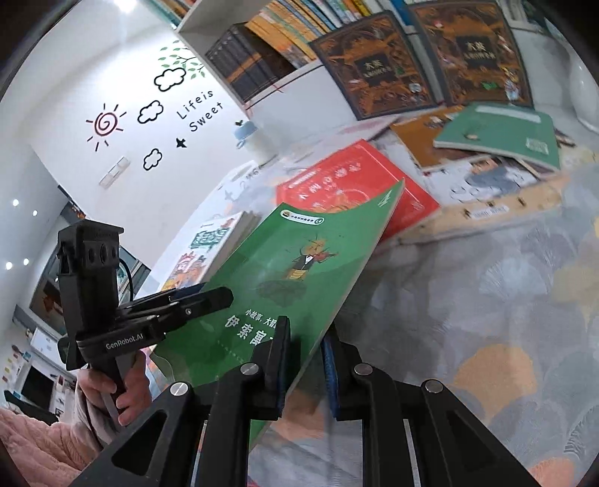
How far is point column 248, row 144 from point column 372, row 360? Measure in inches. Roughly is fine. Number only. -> 24
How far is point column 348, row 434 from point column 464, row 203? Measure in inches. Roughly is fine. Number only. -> 8
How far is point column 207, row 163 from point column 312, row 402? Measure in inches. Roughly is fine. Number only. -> 73
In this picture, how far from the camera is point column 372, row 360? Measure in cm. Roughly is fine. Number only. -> 14
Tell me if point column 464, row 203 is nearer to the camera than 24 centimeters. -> yes
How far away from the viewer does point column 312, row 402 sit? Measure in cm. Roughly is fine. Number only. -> 14
